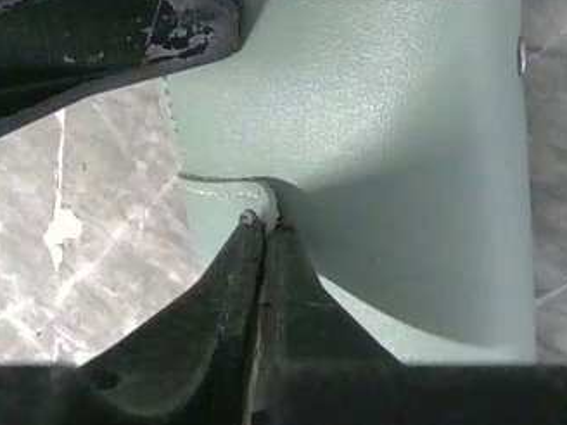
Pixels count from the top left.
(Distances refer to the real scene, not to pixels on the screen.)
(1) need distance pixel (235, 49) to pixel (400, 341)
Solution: The distance from pixel (235, 49) to pixel (400, 341) is 6.4cm.
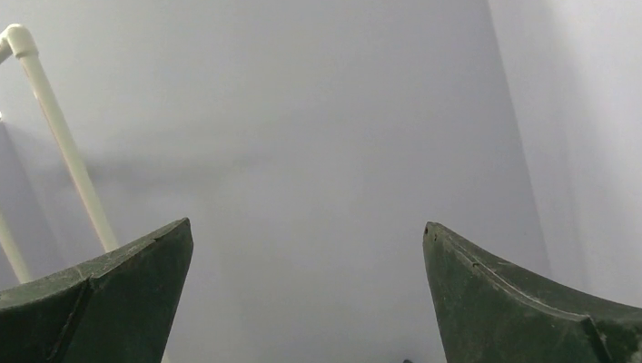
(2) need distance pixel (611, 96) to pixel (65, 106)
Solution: The distance from pixel (611, 96) to pixel (65, 106) is 110.5cm.
